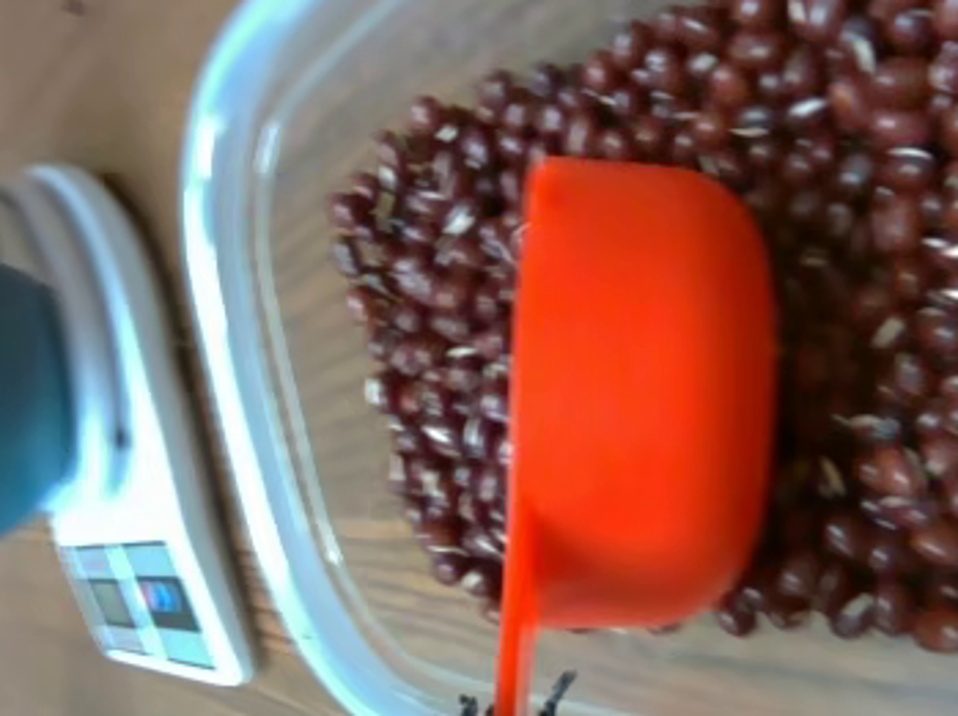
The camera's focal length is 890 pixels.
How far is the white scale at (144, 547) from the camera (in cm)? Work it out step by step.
Physical span: about 21.2 cm
Edges: (44, 164), (176, 674)
Span in pixels = sqrt((176 - 44)^2 + (674 - 164)^2) = 527 px
Depth = focal length * physical span / span in pixels = 890 * 21.2 / 527 = 35.8 cm
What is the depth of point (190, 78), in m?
0.299
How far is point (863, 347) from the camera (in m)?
0.110
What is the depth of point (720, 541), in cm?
10.4
